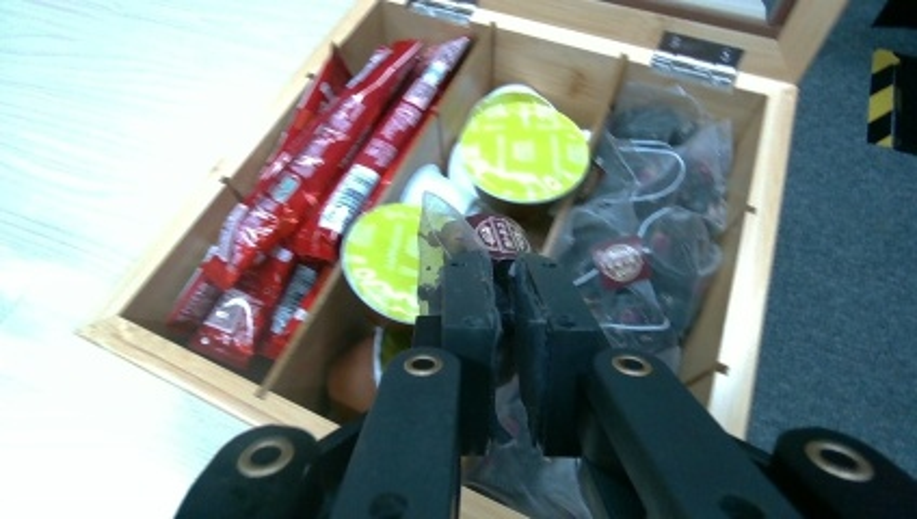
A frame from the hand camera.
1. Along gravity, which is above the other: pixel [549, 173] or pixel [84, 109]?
Pixel [549, 173]
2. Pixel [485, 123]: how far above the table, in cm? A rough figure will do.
Roughly 9cm
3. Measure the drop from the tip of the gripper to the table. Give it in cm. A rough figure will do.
Roughly 13cm
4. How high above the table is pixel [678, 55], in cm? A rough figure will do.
Roughly 8cm
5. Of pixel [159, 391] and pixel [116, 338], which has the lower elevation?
Pixel [159, 391]
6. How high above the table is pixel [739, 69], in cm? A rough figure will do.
Roughly 7cm
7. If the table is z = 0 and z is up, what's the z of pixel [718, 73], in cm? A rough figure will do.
Roughly 7cm
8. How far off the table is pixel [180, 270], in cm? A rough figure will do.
Roughly 7cm
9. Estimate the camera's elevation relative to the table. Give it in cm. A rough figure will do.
Roughly 24cm
